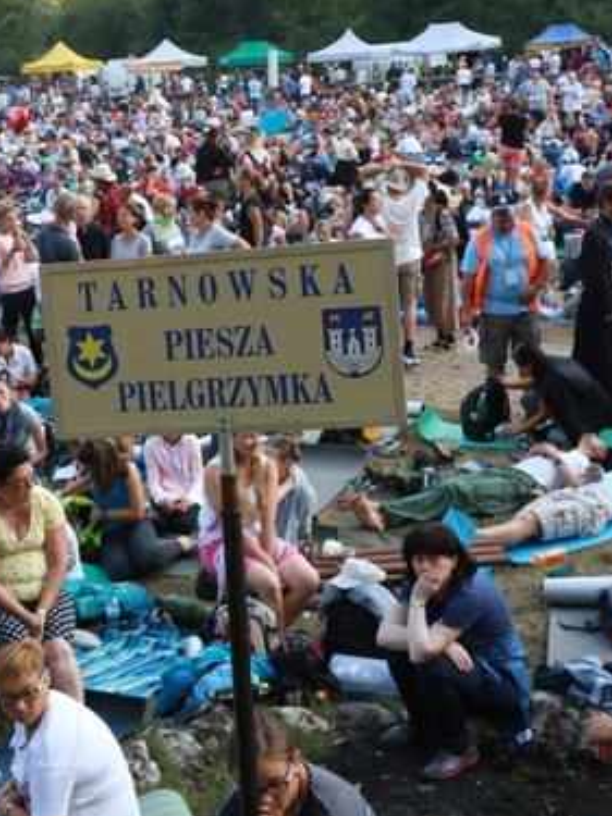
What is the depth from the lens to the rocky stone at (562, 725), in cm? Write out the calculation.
Edges: (560, 695), (560, 760)
Real span parallel to the image plane ≈ 24.2 cm
Apparent span = 760 - 695 = 65 px
Focal length ≈ 1470 px
Distance from the camera = focal length × real span / apparent span = 1470 × 24.2 / 65 = 547.3 cm
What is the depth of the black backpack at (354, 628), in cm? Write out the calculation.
Edges: (321, 619), (380, 619)
Real span parallel to the image plane ≈ 25.4 cm
Apparent span = 380 - 321 = 59 px
Distance from the camera = focal length × real span / apparent span = 1470 × 25.4 / 59 = 632.8 cm
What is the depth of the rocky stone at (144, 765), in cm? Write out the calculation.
Edges: (133, 739), (151, 789)
Real span parallel to the image plane ≈ 20.0 cm
Apparent span = √((151 - 133)² + (789 - 739)²) = 53 px
Distance from the camera = focal length × real span / apparent span = 1470 × 20.0 / 53 = 554.7 cm
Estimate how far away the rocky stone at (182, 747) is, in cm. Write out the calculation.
Edges: (159, 747), (203, 747)
Real span parallel to the image plane ≈ 17.1 cm
Apparent span = 203 - 159 = 44 px
Distance from the camera = focal length × real span / apparent span = 1470 × 17.1 / 44 = 571.3 cm
